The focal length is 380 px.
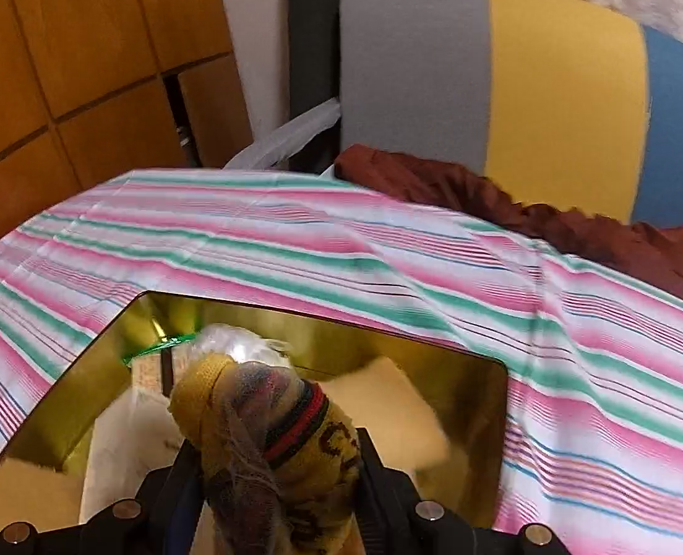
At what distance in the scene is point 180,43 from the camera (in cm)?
94.2

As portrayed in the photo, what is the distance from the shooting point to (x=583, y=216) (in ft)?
1.22

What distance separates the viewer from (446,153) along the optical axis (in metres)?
0.86

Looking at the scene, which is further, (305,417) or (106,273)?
(106,273)

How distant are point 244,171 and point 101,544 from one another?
562 millimetres

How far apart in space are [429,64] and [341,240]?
0.65 m

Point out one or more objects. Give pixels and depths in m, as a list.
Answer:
- gold tin [482, 398]: 0.210 m

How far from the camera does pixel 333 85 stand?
984mm

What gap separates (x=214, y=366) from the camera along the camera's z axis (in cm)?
10.3

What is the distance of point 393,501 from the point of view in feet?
0.25

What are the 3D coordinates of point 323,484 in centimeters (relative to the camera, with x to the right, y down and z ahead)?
(-0.3, 5.1, 8.4)

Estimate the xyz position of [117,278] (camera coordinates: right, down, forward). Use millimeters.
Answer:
(-250, -5, 377)

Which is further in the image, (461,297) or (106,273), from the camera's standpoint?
(106,273)

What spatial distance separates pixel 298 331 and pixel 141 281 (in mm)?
224

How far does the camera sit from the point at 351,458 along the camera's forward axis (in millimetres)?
92

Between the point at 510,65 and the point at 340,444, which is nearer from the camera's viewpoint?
the point at 340,444

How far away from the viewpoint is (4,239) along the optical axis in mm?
534

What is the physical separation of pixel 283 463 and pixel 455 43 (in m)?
0.92
